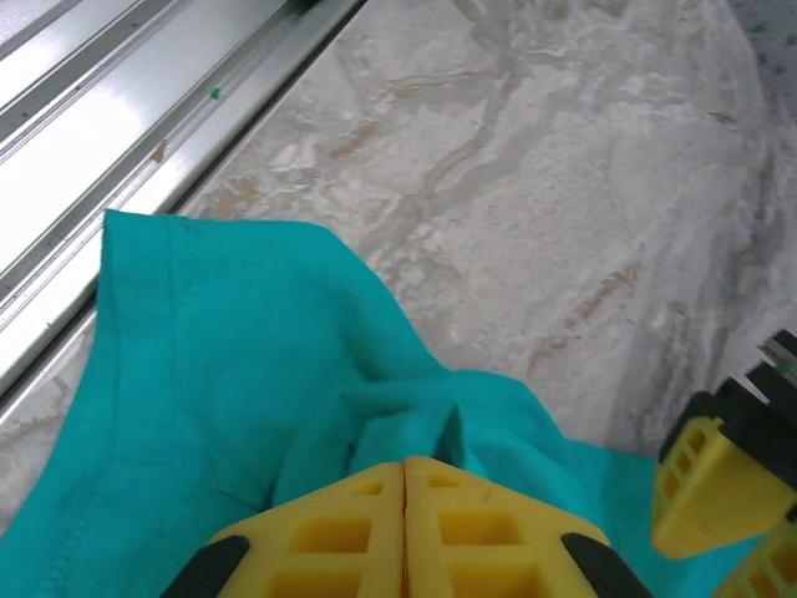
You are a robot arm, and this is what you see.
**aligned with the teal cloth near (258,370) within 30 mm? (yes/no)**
no

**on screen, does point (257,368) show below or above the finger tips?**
above

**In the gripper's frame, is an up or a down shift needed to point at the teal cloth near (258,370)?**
down

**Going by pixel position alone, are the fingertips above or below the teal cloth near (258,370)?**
below

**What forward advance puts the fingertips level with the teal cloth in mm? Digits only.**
71

